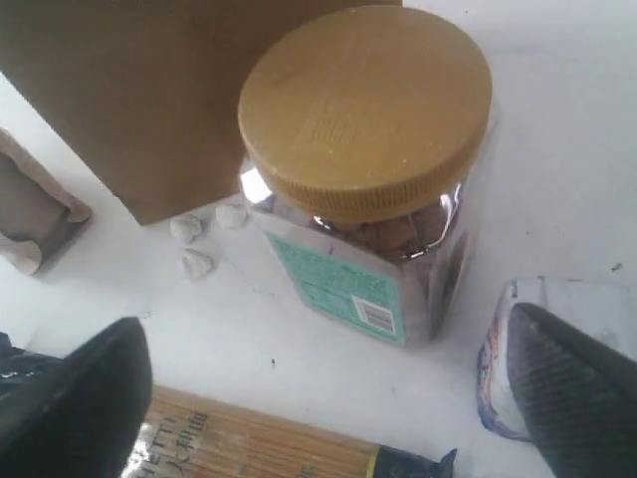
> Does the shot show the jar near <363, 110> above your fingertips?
Yes.
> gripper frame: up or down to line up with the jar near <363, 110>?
It's up in the gripper's frame.
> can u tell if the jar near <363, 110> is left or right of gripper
Easy: right.
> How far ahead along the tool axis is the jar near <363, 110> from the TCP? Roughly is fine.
Looks like 8 cm.
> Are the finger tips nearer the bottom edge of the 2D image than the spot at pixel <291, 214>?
Yes.
